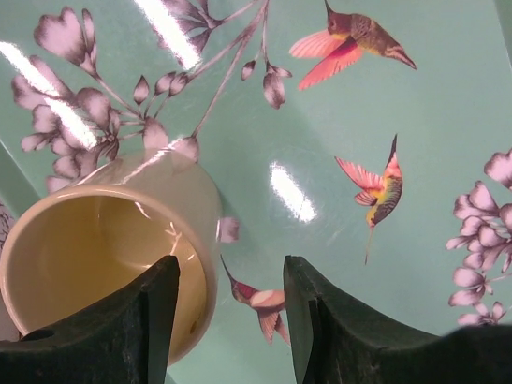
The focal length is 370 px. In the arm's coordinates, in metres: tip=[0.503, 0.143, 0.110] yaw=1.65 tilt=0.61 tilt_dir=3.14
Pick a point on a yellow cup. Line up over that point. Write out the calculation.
Yellow cup: at (143, 198)
Going straight down, the gripper lands at: (226, 209)
Offset right in the picture: about -0.031 m
Offset up in the picture: about 0.030 m
Picture right, in the arm's axes = (cos(yaw), sin(yaw)) = (cos(1.65), sin(1.65)) = (-0.079, 0.997)
Picture up, in the arm's axes = (-sin(yaw), cos(yaw)) = (-0.997, -0.079)
Move = offset right * picture right + offset up * picture up = -0.031 * (-0.079, 0.997) + 0.030 * (-0.997, -0.079) = (-0.027, -0.033) m
New position = tip + move = (0.503, 0.143) + (-0.027, -0.033) = (0.476, 0.110) m
Length of the move = sqrt((-0.027)^2 + (-0.033)^2) = 0.043 m
Already lined up (within 0.02 m)? 0.043 >= 0.02, so no
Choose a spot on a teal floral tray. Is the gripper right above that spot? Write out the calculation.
Teal floral tray: at (344, 115)
Going straight down, the gripper lands at: (226, 209)
Offset right in the picture: about 0.070 m
Offset up in the picture: about 0.056 m
Picture right, in the arm's axes = (cos(yaw), sin(yaw)) = (cos(1.65), sin(1.65)) = (-0.079, 0.997)
Picture up, in the arm's axes = (-sin(yaw), cos(yaw)) = (-0.997, -0.079)
Move = offset right * picture right + offset up * picture up = 0.070 * (-0.079, 0.997) + 0.056 * (-0.997, -0.079) = (-0.061, 0.065) m
New position = tip + move = (0.503, 0.143) + (-0.061, 0.065) = (0.442, 0.208) m
Length of the move = sqrt((-0.061)^2 + 0.065^2) = 0.089 m
Lined up (within 0.02 m)? 0.089 >= 0.02, so no
